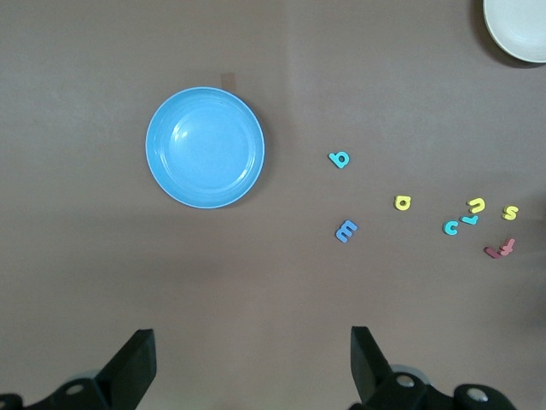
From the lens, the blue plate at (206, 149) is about 0.565 metres away.
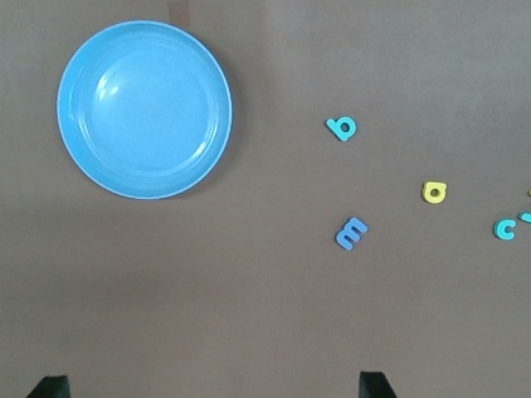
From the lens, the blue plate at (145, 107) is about 0.566 metres away.
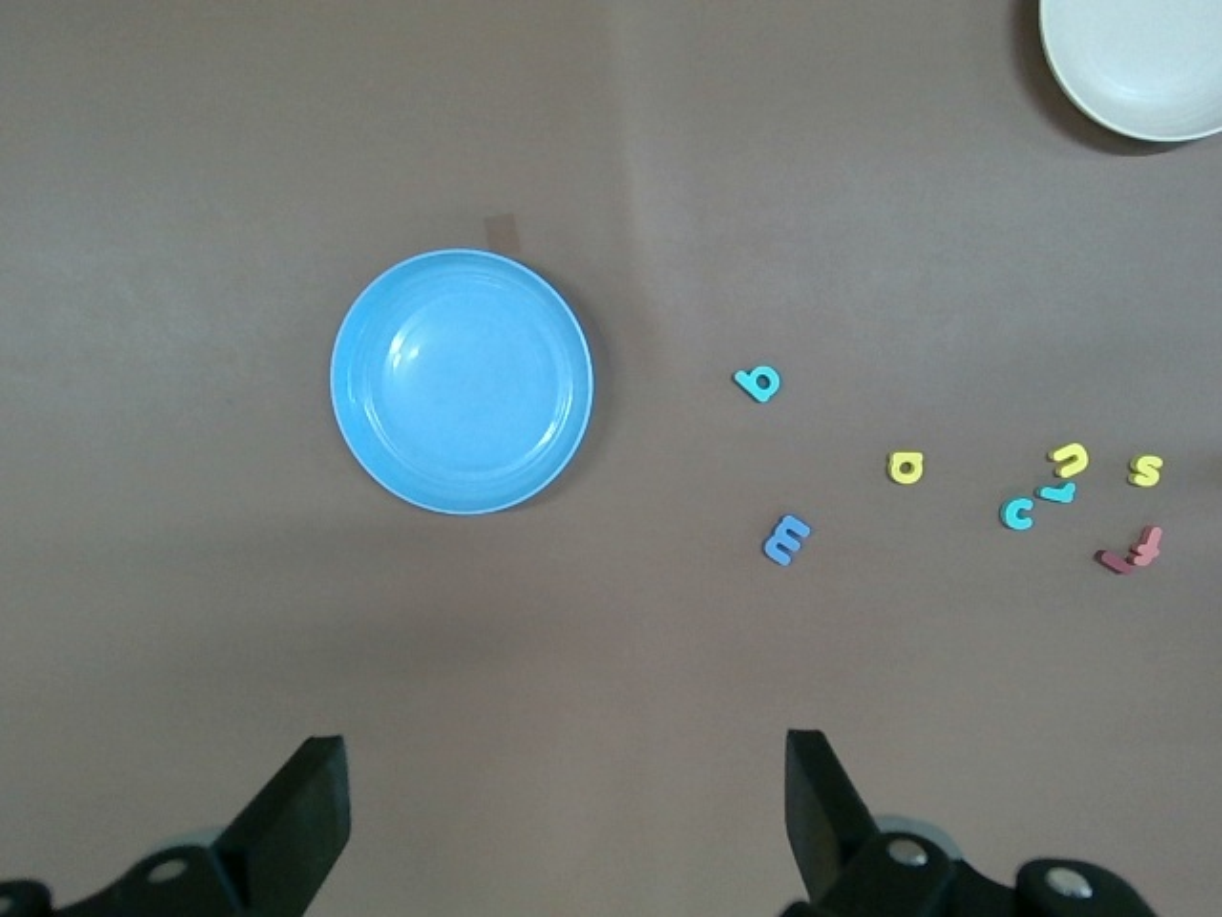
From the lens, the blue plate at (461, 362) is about 0.572 metres away.
